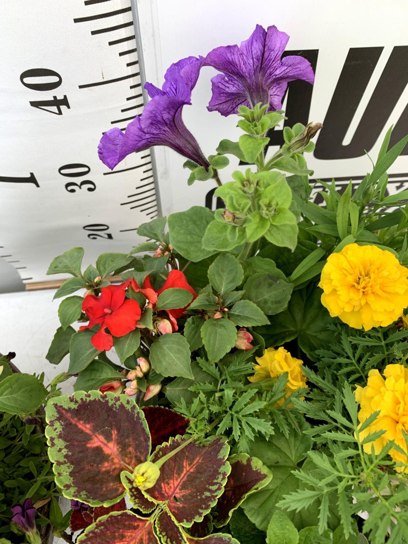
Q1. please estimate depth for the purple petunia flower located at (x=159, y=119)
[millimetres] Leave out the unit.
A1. 330

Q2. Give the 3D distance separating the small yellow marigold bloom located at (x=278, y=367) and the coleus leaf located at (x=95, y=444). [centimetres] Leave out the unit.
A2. 12.2

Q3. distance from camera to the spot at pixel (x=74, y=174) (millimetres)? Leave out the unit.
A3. 485

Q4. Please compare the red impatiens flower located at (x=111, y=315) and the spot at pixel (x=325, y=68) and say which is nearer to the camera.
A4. red impatiens flower located at (x=111, y=315)

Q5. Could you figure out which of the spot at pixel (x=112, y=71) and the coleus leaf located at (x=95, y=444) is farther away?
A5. spot at pixel (x=112, y=71)

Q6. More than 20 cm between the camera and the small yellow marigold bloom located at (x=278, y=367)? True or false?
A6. true

